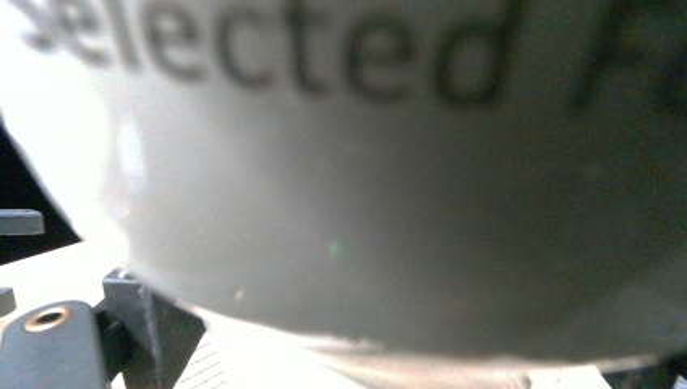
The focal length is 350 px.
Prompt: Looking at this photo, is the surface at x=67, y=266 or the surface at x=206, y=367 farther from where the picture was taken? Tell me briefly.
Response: The surface at x=67, y=266 is deeper.

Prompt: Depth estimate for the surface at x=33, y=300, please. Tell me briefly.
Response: It's about 361 millimeters away.

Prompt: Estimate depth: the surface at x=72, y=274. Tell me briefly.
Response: I'd say 394 millimeters.

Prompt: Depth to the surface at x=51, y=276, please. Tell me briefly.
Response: I'd estimate 389 millimeters.

